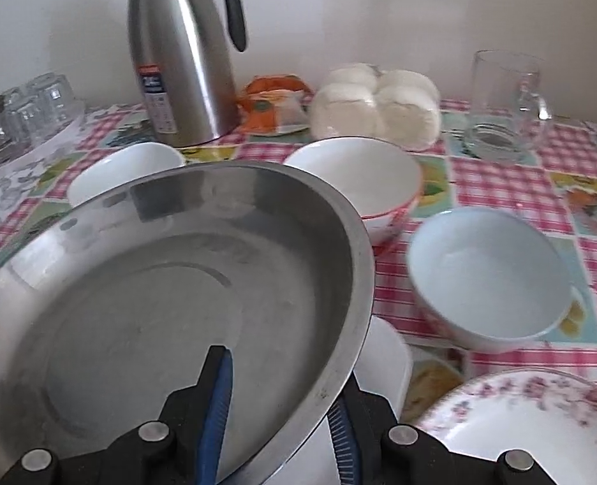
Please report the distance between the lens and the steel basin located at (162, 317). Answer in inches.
7.2 inches.
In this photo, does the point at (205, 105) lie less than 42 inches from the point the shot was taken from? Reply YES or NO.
YES.
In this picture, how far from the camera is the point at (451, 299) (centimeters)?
24.8 centimeters.
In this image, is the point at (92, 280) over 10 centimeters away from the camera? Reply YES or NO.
YES.
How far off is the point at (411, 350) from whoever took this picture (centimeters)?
25.2 centimeters.
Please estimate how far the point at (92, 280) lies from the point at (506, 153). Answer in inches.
17.1 inches.
